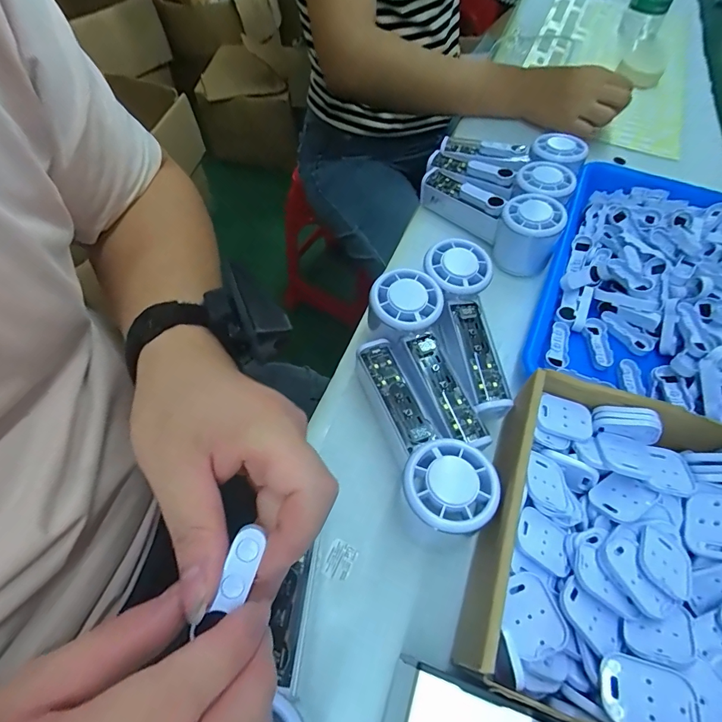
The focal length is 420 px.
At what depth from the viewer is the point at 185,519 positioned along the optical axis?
177 mm

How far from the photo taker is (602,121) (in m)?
0.533

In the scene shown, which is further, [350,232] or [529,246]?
[350,232]

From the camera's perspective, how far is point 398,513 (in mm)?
293

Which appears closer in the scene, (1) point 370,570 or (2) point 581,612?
(2) point 581,612

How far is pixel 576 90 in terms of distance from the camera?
1.698 ft

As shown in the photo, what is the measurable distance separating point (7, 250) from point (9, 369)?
0.057m

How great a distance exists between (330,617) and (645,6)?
99.7 cm

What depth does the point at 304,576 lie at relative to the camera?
242 mm

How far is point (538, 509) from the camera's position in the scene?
0.256 m

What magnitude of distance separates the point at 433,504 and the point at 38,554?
0.693ft

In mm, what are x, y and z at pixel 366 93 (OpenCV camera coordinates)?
(8, -393, 610)

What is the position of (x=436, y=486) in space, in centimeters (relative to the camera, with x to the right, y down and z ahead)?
(4.6, 7.5, 25.0)

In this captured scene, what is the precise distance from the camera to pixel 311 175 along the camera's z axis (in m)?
0.816

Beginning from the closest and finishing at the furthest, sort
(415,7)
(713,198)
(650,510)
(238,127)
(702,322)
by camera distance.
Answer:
(650,510) < (702,322) < (713,198) < (415,7) < (238,127)

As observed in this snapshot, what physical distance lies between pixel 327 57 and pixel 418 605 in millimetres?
684

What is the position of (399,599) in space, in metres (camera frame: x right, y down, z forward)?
(0.025, 0.152, 0.265)

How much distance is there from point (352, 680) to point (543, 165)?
0.474 meters

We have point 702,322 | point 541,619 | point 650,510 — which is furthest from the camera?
point 702,322

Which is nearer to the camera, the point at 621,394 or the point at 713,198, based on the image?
the point at 621,394

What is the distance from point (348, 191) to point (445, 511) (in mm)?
702

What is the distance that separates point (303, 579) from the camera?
240mm

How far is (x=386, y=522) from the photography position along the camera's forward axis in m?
0.291
